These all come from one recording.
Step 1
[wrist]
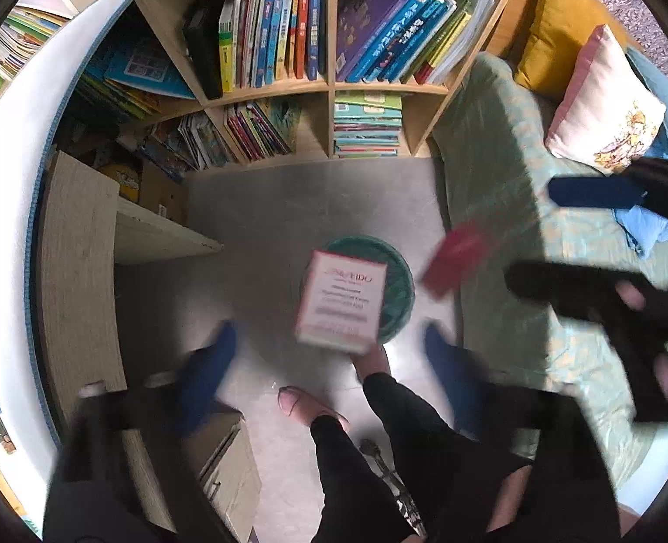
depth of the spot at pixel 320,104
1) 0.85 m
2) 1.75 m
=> 1
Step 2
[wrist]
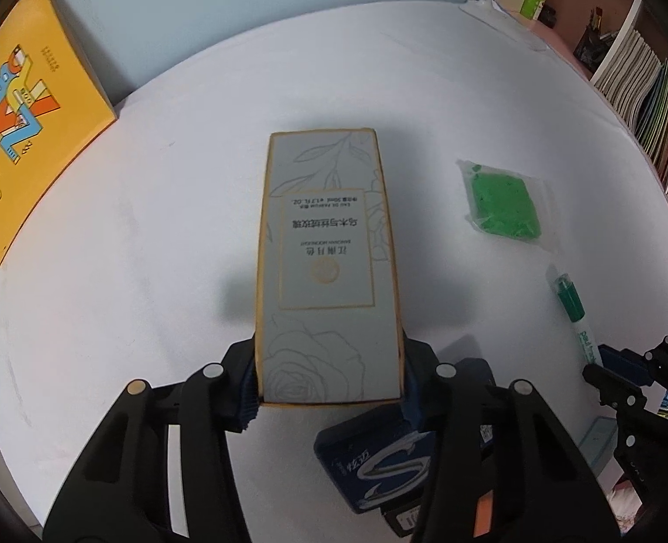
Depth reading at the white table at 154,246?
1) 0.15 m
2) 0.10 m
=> 1
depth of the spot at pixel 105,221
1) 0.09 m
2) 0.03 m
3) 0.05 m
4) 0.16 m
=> 4
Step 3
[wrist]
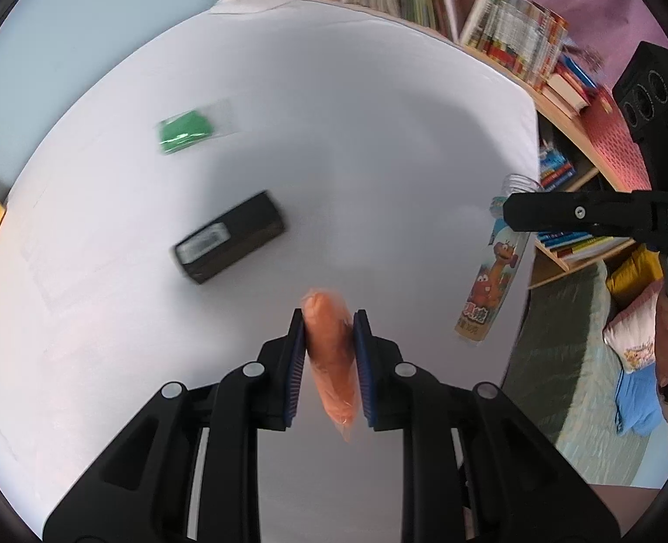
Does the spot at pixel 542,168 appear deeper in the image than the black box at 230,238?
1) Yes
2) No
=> 1
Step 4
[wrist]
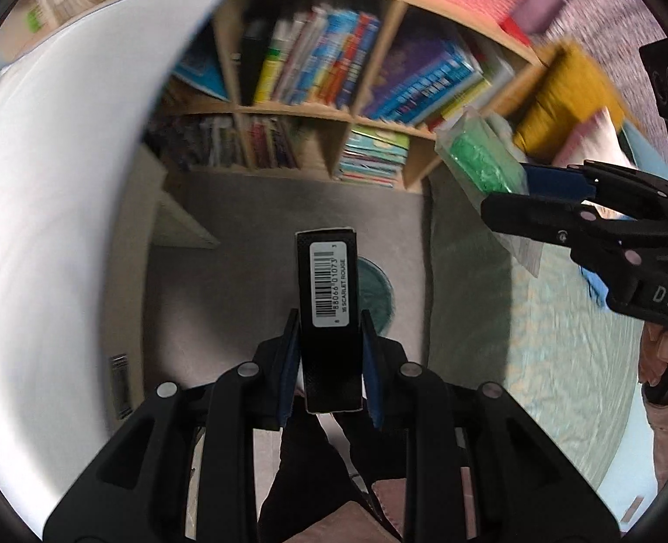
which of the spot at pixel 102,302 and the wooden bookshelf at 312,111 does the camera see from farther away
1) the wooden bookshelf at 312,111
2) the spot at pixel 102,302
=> 1
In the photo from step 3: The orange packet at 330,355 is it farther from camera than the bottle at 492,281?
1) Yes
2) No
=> 2
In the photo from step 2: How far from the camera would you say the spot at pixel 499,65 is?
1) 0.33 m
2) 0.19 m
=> 2
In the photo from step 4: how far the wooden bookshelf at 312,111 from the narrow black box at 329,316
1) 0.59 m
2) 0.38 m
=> 1
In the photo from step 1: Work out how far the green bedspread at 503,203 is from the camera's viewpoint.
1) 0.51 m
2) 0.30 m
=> 1
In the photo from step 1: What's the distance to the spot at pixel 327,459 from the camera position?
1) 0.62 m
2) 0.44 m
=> 2
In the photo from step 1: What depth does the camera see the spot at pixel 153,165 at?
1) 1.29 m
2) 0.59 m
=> 2
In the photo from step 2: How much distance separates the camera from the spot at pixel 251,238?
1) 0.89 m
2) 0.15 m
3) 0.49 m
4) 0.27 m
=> 2
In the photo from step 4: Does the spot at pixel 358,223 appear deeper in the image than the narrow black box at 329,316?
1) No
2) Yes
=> 2
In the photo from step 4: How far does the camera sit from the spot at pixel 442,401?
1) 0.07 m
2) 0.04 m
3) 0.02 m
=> 1
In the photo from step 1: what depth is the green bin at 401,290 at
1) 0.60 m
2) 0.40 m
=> 1
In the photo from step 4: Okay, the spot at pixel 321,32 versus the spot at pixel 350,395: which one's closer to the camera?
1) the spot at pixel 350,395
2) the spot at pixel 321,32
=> 1
